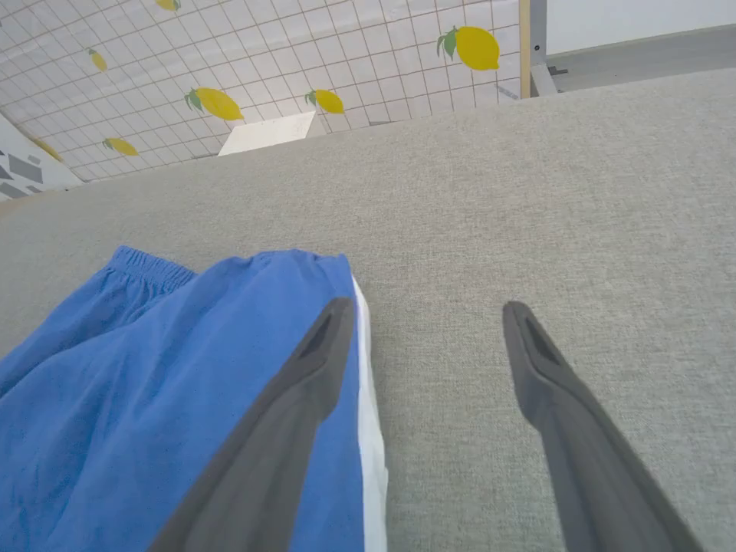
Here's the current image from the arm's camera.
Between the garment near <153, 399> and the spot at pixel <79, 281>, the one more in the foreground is the garment near <153, 399>.
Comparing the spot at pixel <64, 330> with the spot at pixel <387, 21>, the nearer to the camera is the spot at pixel <64, 330>.
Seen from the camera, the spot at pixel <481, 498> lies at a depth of fifteen centimetres.
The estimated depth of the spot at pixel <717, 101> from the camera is twenty-four centimetres.
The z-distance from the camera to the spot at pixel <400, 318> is twenty-one centimetres.
